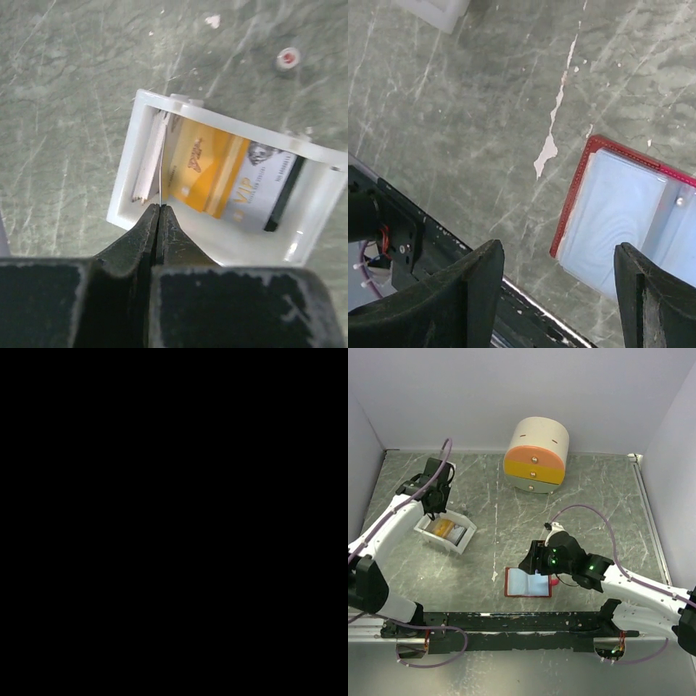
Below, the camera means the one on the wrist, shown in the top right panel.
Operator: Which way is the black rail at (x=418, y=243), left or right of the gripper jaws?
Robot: left
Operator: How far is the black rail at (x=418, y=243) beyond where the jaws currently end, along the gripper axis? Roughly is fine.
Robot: 5 in
